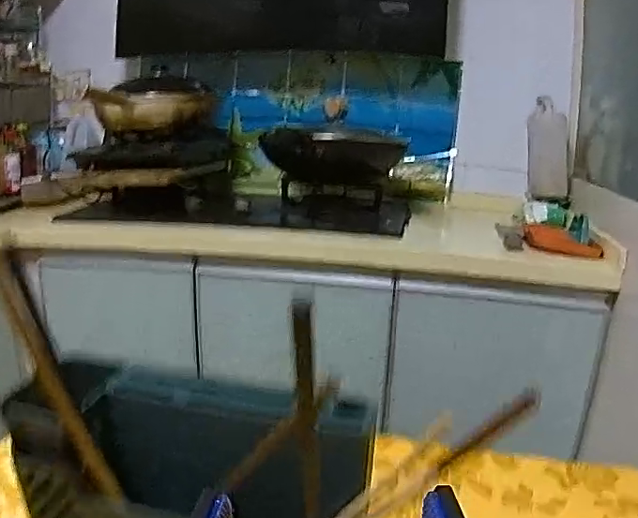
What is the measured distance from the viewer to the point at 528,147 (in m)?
1.37

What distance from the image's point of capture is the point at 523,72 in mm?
1378

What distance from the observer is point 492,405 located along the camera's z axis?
100.1 cm

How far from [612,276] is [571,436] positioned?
0.32 m

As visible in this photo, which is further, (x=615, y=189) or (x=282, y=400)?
(x=615, y=189)

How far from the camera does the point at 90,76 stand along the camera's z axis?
158.8cm

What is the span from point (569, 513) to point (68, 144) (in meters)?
1.53

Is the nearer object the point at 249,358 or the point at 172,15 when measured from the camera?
the point at 249,358

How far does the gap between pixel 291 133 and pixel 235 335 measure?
1.328 ft

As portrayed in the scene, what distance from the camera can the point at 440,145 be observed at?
1.46 m

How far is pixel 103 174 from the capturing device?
117.4 cm

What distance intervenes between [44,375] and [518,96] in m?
1.39

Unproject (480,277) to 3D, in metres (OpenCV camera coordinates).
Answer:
(0.274, 0.027, 0.959)

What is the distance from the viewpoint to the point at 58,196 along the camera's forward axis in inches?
54.57

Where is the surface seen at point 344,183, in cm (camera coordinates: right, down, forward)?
(5.4, -16.4, 123.6)

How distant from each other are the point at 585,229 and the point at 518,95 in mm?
551

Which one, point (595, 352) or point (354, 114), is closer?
point (595, 352)

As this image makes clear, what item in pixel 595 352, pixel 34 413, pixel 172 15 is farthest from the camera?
pixel 172 15

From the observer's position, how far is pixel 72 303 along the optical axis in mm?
1124

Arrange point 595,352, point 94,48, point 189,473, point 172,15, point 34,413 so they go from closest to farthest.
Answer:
point 34,413
point 189,473
point 595,352
point 172,15
point 94,48

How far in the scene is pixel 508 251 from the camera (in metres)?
1.00

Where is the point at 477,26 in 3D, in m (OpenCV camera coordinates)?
(0.397, -0.615, 1.376)

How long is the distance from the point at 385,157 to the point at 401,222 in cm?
14.1
